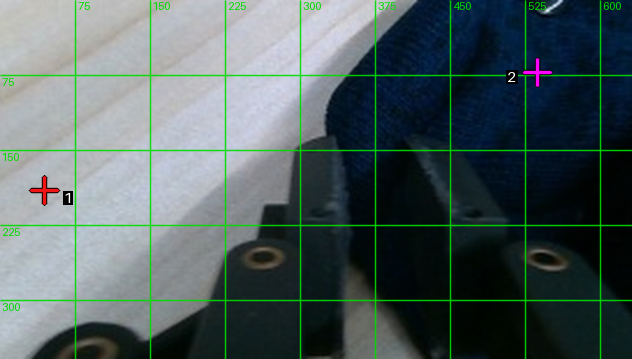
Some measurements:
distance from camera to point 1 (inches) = 4.1
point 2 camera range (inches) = 4.1
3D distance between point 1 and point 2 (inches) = 4.2
